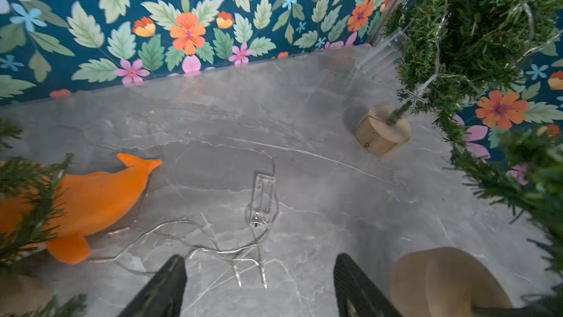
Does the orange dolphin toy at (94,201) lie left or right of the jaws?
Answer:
left
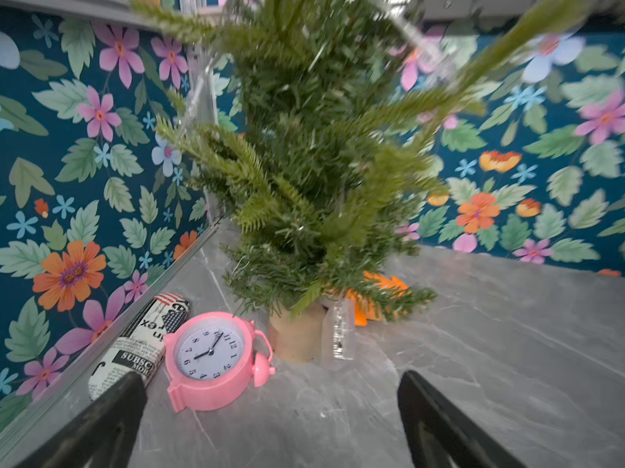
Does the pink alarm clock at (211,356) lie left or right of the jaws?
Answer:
left
